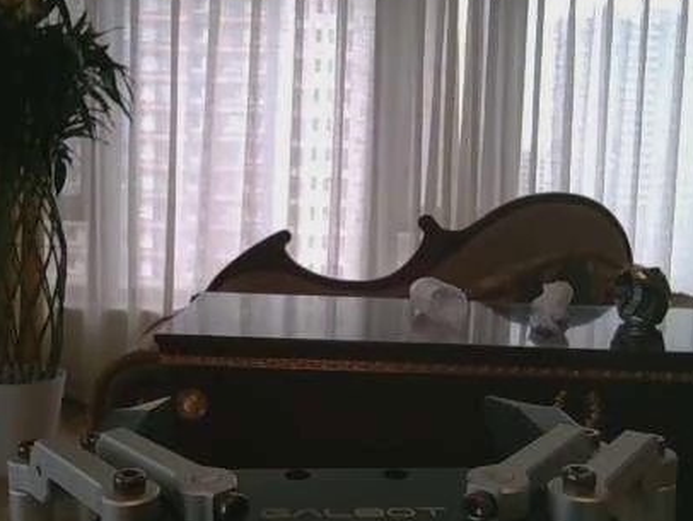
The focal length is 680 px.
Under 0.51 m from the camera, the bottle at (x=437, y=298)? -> nope
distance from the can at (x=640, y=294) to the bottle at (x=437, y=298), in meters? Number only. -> 0.35
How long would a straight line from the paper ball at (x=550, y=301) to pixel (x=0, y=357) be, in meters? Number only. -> 2.10
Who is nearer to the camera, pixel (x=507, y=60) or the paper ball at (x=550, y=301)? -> paper ball at (x=550, y=301)
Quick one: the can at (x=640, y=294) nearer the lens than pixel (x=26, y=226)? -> yep
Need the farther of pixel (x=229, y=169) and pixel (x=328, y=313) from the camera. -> pixel (x=229, y=169)
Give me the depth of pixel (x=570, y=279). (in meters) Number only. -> 2.36
